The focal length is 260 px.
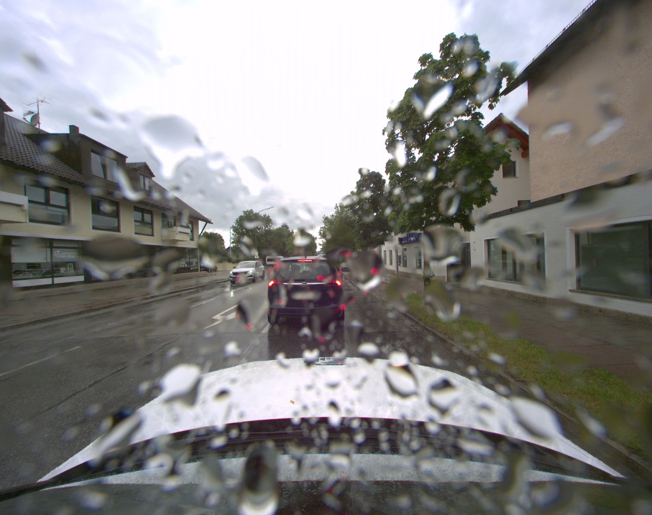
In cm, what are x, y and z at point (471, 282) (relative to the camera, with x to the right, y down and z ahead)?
(639, 107, 1150)

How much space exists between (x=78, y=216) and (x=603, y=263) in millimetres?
25054

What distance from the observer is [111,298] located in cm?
1184

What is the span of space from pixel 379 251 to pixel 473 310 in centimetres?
2901

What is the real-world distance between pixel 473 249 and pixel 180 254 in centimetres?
2878

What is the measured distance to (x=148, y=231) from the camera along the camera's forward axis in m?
21.4

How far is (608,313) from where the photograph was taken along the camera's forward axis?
585 centimetres

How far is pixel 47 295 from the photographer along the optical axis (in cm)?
1207

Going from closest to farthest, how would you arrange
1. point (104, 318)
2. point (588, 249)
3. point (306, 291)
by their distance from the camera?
1. point (306, 291)
2. point (104, 318)
3. point (588, 249)

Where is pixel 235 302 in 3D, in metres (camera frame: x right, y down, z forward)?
(-3.37, 1.66, 9.66)

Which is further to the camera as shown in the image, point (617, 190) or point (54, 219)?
point (54, 219)

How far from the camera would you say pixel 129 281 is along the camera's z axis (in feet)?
57.3

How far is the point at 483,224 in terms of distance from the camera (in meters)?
10.6

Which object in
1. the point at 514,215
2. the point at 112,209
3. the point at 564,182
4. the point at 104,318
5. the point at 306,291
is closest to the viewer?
the point at 306,291

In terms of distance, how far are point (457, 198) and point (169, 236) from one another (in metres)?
23.5

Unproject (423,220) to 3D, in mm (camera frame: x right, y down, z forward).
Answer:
(2665, -1003, 7151)

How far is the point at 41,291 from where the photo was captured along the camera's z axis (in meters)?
12.5

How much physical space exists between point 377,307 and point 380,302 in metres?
1.23

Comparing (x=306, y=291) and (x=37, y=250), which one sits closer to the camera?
(x=306, y=291)

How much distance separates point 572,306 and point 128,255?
79.5ft

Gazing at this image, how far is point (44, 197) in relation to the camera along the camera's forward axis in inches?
537

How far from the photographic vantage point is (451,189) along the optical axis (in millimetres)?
7593

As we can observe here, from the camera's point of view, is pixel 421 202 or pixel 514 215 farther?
pixel 514 215
